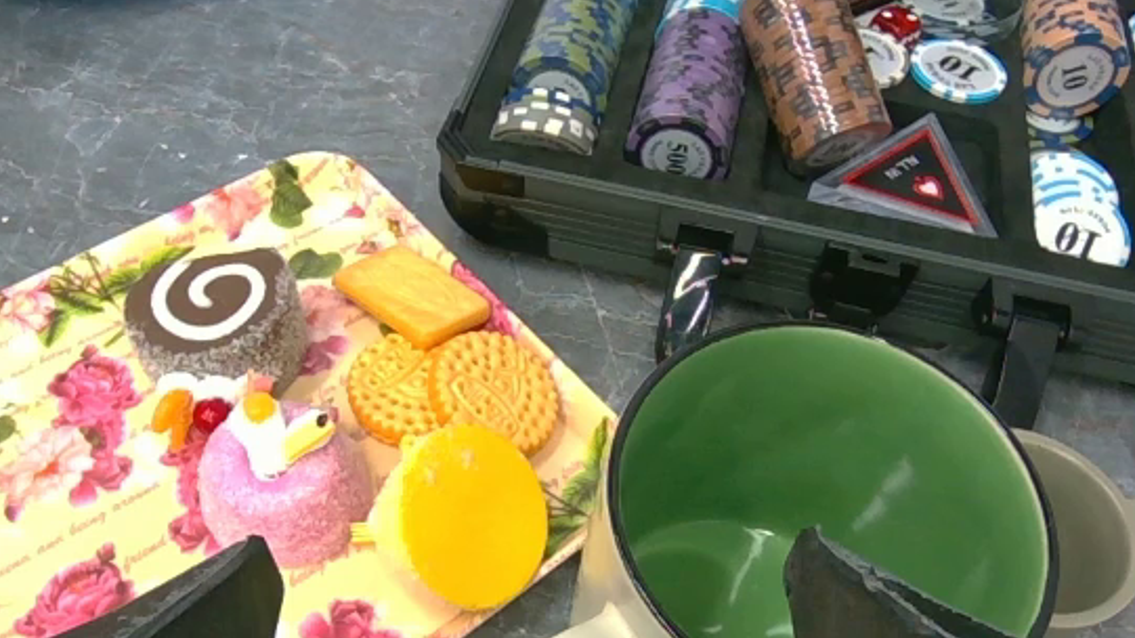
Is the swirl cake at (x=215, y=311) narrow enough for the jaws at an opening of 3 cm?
no
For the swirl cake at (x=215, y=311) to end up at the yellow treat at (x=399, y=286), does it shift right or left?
right
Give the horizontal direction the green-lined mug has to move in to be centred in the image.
left
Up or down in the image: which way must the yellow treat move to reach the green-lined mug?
down
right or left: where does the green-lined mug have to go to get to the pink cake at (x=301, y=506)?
left
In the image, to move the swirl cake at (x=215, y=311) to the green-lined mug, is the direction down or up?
down
